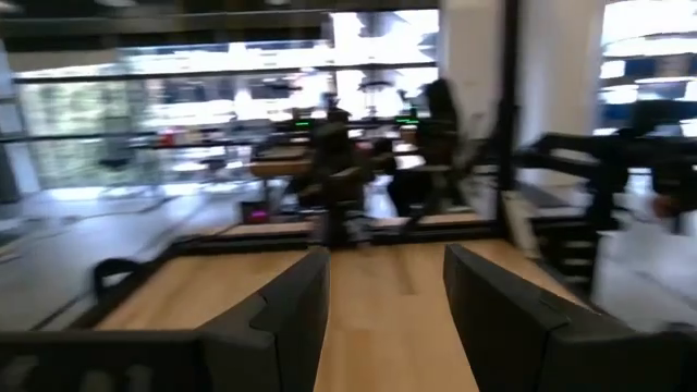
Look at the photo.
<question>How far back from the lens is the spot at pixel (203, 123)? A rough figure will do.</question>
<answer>4.6 m</answer>
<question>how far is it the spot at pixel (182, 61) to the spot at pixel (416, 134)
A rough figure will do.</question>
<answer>3.6 m</answer>
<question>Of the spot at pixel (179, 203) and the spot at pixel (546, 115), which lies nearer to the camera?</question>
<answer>The spot at pixel (546, 115)</answer>
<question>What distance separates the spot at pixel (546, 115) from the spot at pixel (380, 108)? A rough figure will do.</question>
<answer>1.9 m</answer>
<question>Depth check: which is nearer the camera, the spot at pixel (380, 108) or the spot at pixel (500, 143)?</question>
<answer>The spot at pixel (500, 143)</answer>
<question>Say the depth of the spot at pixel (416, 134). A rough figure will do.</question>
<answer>2.3 m</answer>
